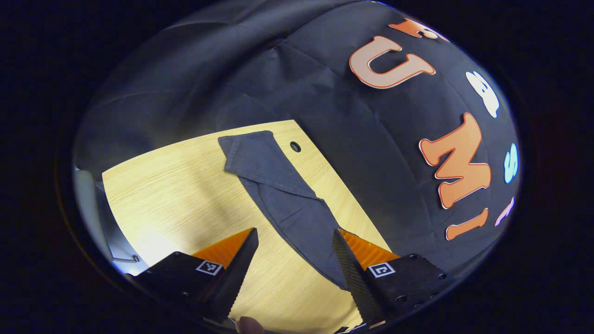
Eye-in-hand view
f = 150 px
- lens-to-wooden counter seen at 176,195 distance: 9.1in
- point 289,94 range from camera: 26.0in
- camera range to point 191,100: 19.6in
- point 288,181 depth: 18.2in
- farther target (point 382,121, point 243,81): point 243,81
